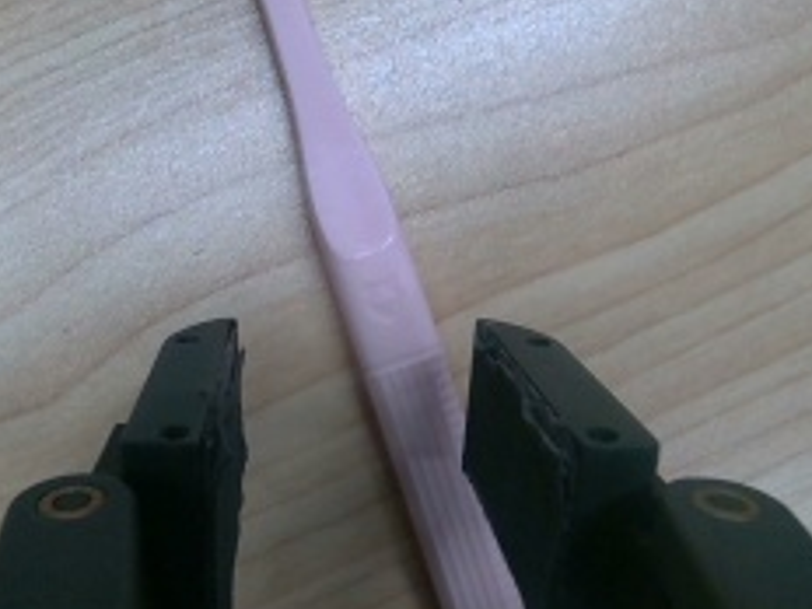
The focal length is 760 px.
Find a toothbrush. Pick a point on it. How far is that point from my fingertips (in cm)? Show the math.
Where the fingertips would meet: at (376, 409), depth ≈ 11.2 cm
Toothbrush: at (362, 243), depth ≈ 11.6 cm
Ahead = object depth − fingertip depth = 11.6 − 11.2 = 0.4 cm
Right of the fingertips ≈ -0.2 cm
Down from the fingertips ≈ -2.5 cm
Total distance = √(ahead² + right² + down²) = √(0.4² + (-0.2)² + (-2.5)²) = 2.5 cm
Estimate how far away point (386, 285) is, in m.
0.12
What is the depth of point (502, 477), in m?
0.09
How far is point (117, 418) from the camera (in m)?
0.12
